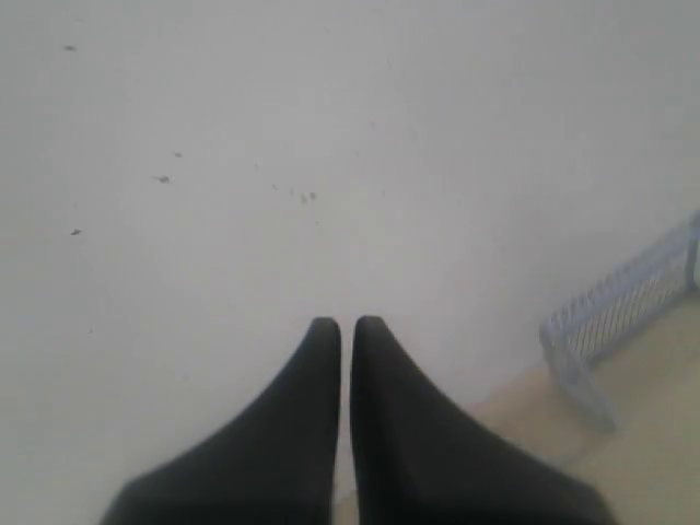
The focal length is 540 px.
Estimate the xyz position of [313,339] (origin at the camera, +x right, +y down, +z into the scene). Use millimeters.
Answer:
(-6, 19, 100)

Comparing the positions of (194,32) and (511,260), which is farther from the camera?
(511,260)

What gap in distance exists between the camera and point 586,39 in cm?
53.8

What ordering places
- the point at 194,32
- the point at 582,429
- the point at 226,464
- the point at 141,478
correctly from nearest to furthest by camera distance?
the point at 226,464
the point at 194,32
the point at 582,429
the point at 141,478

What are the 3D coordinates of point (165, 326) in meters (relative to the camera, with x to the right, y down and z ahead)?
(-0.181, 0.088, 0.538)

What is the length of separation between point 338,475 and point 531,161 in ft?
1.33

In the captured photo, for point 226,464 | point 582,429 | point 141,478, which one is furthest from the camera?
point 141,478

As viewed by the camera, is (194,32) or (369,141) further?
(369,141)

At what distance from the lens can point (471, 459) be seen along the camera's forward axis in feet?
0.20

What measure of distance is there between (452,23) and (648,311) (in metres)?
0.38

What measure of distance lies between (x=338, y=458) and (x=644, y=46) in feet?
1.77

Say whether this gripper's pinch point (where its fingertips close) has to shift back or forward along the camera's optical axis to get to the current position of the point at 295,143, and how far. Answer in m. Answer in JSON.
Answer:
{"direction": "forward", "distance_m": 0.403}

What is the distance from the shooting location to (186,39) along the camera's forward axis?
482 mm

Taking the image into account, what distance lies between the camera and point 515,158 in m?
0.56

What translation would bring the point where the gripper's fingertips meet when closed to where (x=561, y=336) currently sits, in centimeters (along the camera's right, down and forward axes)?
(18.2, 5.2, 34.6)

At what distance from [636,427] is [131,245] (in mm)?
492

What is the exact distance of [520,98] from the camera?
0.55 meters

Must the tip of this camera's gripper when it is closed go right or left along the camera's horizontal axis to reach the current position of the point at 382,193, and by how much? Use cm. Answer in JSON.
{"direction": "right", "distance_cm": 3.4}

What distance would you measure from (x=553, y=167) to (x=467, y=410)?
0.29 metres

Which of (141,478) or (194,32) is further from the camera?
(141,478)

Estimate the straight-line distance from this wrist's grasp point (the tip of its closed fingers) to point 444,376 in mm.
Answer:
515

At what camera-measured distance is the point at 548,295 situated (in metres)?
0.61

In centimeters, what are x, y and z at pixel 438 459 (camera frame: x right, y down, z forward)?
(1.0, 2.6, 6.3)

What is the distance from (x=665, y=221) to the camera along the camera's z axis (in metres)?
0.61

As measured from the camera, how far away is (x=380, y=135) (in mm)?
535

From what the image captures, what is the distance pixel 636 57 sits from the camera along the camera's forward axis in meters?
0.55

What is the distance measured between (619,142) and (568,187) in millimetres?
71
